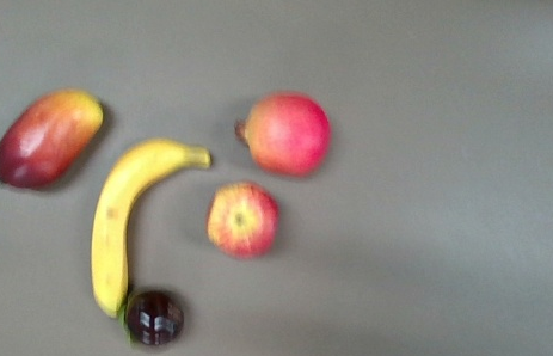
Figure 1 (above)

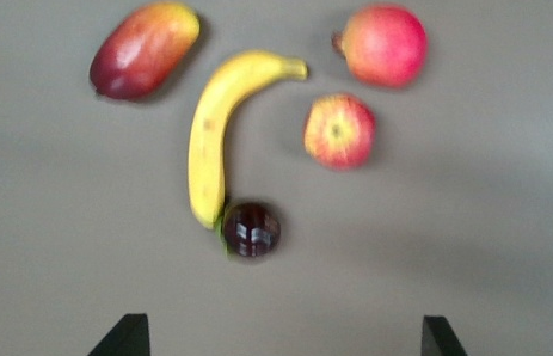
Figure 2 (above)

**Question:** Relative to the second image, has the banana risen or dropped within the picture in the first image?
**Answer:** dropped

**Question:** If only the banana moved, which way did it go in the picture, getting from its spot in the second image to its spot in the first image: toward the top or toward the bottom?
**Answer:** toward the bottom

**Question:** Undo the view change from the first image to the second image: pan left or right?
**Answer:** right

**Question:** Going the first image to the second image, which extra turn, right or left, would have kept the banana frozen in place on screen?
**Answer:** right

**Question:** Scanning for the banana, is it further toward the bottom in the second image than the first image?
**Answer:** no

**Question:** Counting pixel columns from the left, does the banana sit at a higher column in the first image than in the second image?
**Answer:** no

